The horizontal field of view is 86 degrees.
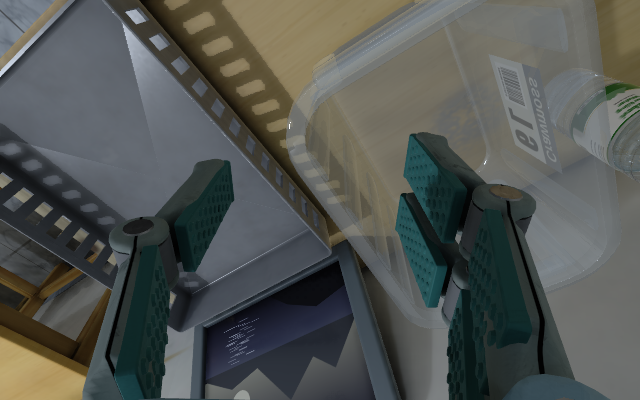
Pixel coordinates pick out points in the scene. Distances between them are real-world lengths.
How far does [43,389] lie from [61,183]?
54.1 centimetres

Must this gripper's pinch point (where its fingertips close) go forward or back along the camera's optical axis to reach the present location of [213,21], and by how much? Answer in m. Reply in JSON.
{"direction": "forward", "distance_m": 0.192}

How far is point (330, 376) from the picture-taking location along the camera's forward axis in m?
0.393

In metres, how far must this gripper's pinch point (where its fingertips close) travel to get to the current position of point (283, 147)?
0.278

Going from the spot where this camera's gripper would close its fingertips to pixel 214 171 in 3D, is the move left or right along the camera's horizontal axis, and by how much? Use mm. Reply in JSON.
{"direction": "left", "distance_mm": 38}

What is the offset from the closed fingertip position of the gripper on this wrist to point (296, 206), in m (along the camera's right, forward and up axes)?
(-0.025, 0.249, -0.007)

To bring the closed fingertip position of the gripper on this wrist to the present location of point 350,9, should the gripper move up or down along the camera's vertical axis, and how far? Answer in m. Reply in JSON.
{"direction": "up", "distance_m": 0.178}

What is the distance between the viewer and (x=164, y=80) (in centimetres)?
34.6

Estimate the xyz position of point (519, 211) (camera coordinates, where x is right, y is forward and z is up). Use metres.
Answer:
(0.047, 0.082, -0.003)

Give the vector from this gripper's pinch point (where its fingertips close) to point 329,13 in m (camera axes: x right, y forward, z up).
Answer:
(0.010, 0.193, 0.175)

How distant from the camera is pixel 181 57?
32.2cm

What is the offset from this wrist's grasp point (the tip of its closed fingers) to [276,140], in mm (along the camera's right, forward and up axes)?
(-48, 262, 68)

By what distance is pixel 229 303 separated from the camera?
457 millimetres

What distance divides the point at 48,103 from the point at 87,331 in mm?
609

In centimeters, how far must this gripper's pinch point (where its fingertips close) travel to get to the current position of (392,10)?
27.2

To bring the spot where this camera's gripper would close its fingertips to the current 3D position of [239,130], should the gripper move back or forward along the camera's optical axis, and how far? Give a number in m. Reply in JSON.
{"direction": "forward", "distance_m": 0.221}

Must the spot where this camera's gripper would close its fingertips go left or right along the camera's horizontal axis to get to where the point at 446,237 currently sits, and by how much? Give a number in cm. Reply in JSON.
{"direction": "right", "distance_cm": 3.8}

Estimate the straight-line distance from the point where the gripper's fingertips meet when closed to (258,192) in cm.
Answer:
30.5

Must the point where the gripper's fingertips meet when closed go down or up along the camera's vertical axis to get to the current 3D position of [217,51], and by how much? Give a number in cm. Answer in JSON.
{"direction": "up", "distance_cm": 14.5}

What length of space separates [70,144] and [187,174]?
0.410 feet
